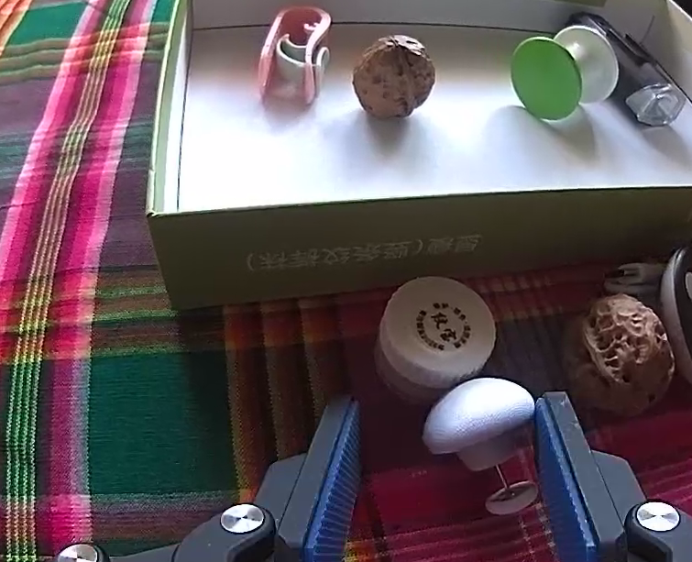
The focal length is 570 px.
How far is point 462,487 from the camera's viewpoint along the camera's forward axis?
0.12m

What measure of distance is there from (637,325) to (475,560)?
2.67 inches

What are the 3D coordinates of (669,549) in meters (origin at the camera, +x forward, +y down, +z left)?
(0.064, 0.039, -0.044)

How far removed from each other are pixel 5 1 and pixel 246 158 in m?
0.21

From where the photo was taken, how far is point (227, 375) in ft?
0.45

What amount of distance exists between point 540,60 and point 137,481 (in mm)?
193

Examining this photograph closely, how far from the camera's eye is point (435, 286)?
134 mm

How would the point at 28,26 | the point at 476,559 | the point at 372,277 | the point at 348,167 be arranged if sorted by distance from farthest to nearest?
1. the point at 28,26
2. the point at 348,167
3. the point at 372,277
4. the point at 476,559

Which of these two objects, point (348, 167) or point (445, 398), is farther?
point (348, 167)

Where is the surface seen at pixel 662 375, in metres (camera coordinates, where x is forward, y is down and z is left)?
(0.120, 0.024, -0.076)

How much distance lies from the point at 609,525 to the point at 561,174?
0.477 ft

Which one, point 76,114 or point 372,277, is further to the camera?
point 76,114

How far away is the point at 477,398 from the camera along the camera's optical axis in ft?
0.38

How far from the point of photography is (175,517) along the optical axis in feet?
0.38

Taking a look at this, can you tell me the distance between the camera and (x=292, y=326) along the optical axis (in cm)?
14.7

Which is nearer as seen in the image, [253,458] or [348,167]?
[253,458]

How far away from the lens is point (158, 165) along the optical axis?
129mm

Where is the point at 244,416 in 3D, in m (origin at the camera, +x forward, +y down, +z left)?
(0.132, 0.032, 0.025)

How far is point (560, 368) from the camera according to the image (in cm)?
14.5

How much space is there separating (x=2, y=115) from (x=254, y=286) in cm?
14.3

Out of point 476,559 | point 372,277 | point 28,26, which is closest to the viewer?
point 476,559

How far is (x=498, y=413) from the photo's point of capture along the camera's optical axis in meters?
0.11

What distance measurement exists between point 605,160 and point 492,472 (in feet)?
0.44
